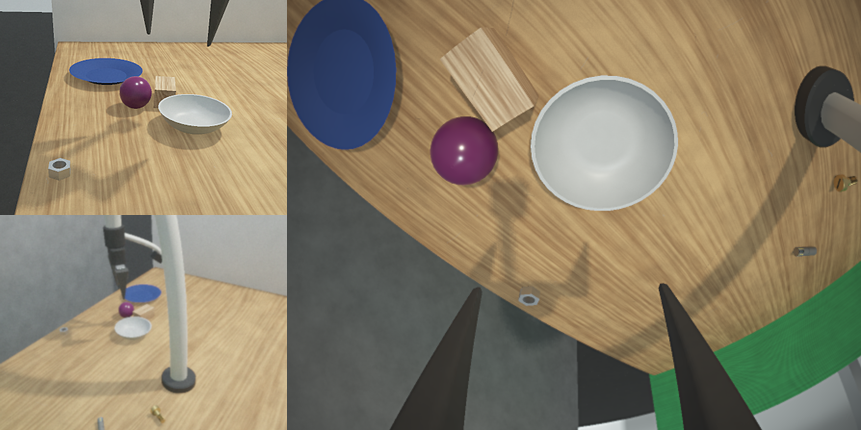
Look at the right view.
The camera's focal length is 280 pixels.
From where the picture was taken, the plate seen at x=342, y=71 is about 17.2 centimetres away.
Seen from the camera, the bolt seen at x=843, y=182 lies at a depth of 23.7 centimetres.
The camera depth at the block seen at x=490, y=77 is 16.8 centimetres.
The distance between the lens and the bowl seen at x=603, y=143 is 23.5 centimetres.
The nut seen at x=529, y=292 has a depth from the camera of 34.9 centimetres.
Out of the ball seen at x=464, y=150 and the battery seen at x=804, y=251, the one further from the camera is the battery.
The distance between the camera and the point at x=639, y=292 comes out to 37.0 centimetres.
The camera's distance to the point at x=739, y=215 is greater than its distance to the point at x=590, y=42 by 10.5 centimetres.
